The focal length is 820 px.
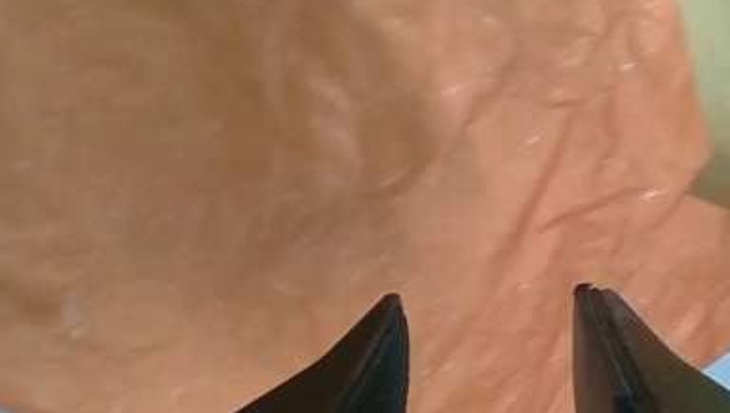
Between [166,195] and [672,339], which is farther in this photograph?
[672,339]

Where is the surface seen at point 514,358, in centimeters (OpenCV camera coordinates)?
(4.6, 4.7, 24.9)

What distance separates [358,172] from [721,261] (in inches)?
5.34

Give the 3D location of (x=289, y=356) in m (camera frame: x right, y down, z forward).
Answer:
(-0.018, 0.039, 0.219)

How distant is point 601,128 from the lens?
0.771 ft

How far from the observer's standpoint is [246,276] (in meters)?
0.207

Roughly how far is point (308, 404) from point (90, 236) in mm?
107

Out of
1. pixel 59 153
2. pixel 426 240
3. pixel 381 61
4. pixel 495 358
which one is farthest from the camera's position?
pixel 495 358

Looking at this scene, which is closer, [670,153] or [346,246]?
[346,246]

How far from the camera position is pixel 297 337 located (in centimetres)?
21.8

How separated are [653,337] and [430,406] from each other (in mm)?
135

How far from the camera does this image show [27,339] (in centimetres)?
19.3

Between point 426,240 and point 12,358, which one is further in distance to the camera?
point 426,240

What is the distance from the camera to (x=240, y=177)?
0.199 m

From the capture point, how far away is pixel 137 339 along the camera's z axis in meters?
0.203

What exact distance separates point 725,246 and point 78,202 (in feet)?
0.651

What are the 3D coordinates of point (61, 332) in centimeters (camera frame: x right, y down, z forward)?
(-6.6, 2.8, 19.5)

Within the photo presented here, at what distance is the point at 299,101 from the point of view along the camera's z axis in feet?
0.651

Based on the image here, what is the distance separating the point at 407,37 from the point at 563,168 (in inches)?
2.53

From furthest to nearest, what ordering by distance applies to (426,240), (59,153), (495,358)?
(495,358), (426,240), (59,153)

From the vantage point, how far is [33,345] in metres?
0.194

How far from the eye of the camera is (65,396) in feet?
0.663
